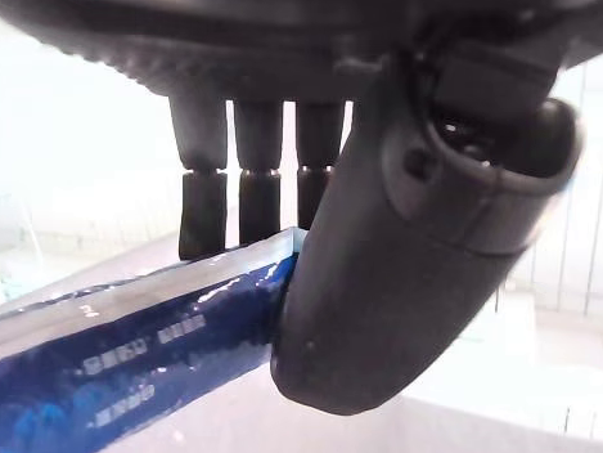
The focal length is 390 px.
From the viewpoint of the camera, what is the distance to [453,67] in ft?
0.162

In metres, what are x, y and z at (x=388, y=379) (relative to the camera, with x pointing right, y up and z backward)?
(0.018, -0.031, -0.078)

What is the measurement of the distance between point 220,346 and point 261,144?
2.38 inches

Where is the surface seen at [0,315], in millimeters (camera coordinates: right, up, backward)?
(-52, -16, -67)

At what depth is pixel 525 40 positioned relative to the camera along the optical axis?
4.8 centimetres

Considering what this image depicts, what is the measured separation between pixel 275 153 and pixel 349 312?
65 millimetres

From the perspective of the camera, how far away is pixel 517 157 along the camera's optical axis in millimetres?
54

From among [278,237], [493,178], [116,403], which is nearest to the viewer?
[493,178]

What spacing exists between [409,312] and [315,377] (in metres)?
0.029

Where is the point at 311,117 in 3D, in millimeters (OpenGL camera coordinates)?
(3, 32, -116)

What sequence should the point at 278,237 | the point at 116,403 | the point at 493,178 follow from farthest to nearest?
the point at 278,237 > the point at 116,403 > the point at 493,178

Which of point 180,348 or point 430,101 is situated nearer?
point 430,101

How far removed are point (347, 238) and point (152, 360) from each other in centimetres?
4.8

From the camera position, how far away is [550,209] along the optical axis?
5.7 centimetres

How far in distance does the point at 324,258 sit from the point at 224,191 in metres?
0.062

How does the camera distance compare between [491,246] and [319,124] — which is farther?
[319,124]

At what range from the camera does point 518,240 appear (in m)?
0.057

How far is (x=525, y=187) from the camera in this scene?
0.171 ft

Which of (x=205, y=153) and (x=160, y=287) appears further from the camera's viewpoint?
(x=205, y=153)

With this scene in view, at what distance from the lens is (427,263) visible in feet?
0.200

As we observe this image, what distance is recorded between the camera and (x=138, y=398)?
7.7 cm

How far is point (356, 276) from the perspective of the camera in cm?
6.7

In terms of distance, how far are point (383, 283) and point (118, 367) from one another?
53 millimetres
